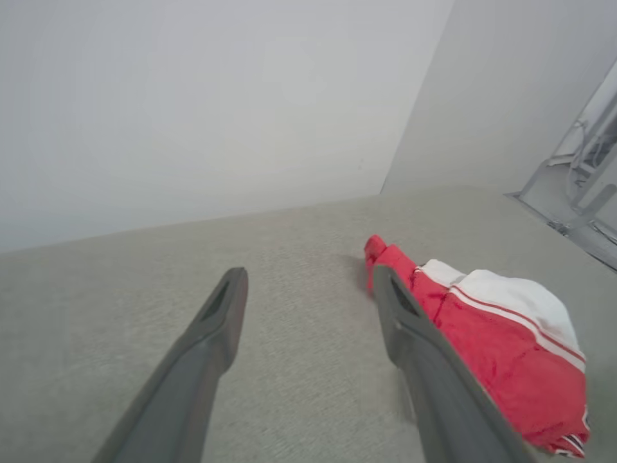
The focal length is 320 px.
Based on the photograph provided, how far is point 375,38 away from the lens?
53.3cm

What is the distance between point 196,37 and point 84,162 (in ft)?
0.753

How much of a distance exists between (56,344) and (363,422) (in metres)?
0.256

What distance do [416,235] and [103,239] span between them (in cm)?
38.6

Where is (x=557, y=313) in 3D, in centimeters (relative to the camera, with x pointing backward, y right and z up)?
(-30.7, 25.0, -8.3)

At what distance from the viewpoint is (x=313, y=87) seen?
537 mm

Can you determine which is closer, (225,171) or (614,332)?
(614,332)

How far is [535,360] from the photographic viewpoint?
0.268 metres

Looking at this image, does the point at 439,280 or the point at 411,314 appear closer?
the point at 411,314

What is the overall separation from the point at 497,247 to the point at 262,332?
35.9 centimetres

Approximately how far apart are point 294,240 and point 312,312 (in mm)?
104

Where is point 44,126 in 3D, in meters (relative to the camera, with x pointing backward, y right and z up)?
(-0.381, -0.328, 0.130)

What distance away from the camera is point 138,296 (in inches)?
11.83

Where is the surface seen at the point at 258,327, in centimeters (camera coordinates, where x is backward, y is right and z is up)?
(-29.1, -4.6, -8.8)

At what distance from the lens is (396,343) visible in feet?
0.267

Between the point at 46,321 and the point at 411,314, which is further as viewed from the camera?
the point at 46,321

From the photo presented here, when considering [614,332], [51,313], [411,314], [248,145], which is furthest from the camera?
[248,145]

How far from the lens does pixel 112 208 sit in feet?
1.628

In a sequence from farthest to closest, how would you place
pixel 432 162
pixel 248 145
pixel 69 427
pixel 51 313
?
pixel 432 162
pixel 248 145
pixel 51 313
pixel 69 427

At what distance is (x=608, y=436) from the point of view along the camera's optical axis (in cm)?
28.1

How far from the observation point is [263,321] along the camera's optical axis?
0.297 meters

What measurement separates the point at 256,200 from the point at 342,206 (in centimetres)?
23.3

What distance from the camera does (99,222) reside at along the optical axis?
1.634 ft
